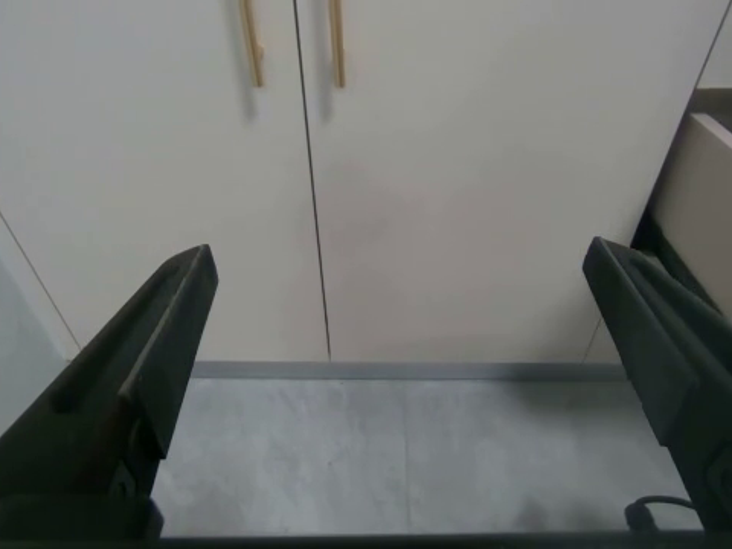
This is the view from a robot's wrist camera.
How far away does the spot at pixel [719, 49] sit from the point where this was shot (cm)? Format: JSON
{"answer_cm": 46.3}
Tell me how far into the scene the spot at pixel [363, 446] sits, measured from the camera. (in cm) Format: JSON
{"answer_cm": 76.5}
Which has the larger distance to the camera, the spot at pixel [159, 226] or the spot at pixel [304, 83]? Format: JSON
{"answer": "spot at pixel [159, 226]"}
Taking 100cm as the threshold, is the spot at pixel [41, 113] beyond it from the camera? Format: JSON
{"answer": false}
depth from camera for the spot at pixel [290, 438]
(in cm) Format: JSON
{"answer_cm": 77.8}
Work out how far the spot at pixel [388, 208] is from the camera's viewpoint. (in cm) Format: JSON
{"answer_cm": 58.4}
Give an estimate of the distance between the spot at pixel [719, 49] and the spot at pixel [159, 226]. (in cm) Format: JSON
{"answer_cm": 61.5}
